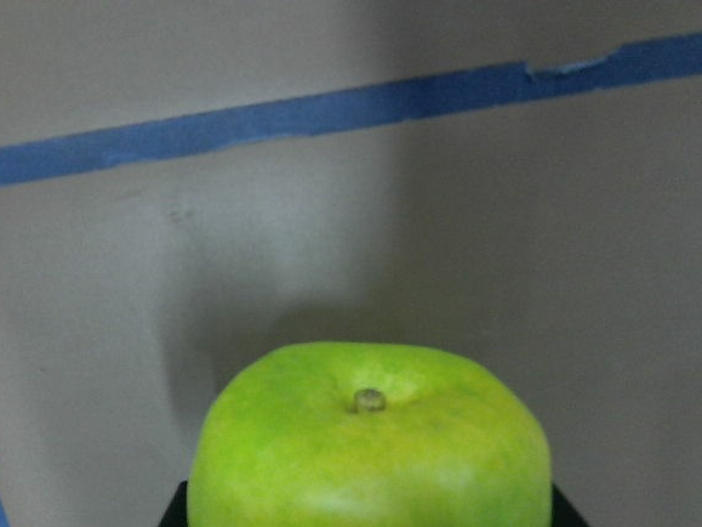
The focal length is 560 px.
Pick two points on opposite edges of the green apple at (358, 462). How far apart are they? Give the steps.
Actual size ≈ 8.4 cm
Endpoints: (194, 462), (549, 462)
Apparent size = 549 − 194 = 355 px
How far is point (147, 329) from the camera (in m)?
0.163
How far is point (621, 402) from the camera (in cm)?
16.5
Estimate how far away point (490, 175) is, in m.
0.149
